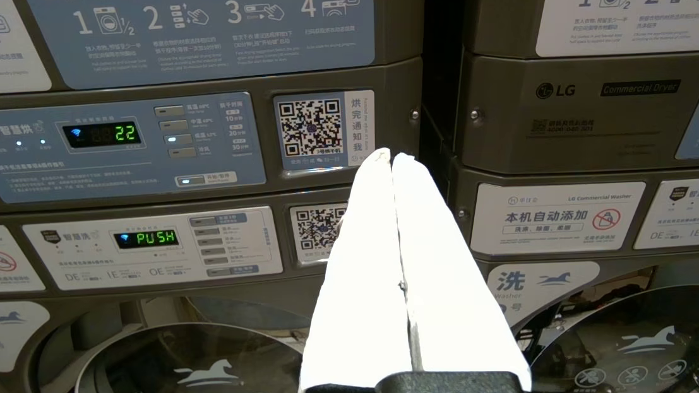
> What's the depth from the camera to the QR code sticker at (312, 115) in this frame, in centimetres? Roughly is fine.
42 centimetres or so.
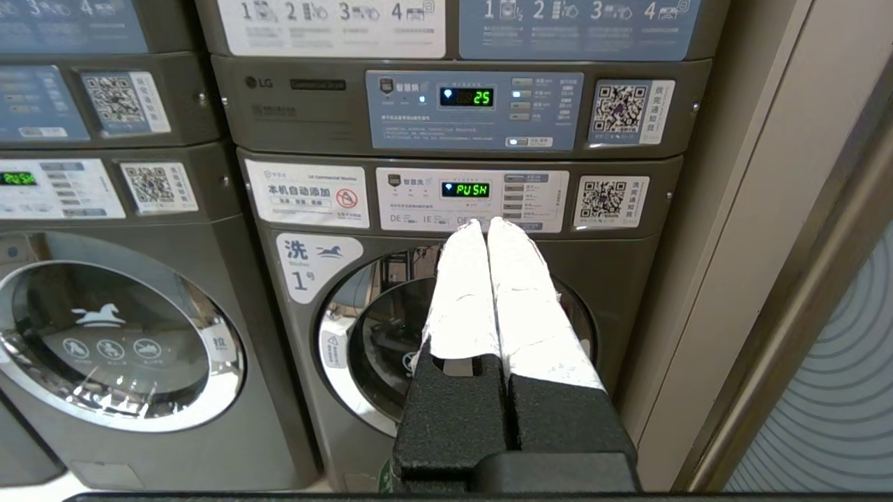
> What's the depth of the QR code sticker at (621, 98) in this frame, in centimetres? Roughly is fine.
60 centimetres or so.
